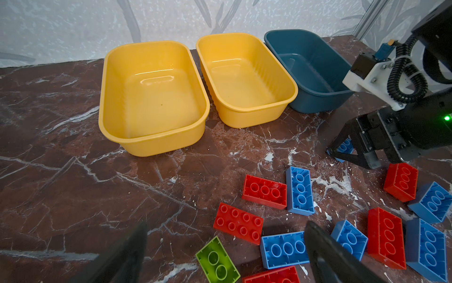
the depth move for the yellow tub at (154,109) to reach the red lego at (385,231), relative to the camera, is closer
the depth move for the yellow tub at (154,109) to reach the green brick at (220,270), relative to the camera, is closer
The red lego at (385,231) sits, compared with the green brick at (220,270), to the right in the photo.
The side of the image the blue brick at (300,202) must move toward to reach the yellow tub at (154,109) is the left.
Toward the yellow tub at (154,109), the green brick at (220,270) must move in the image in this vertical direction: up.
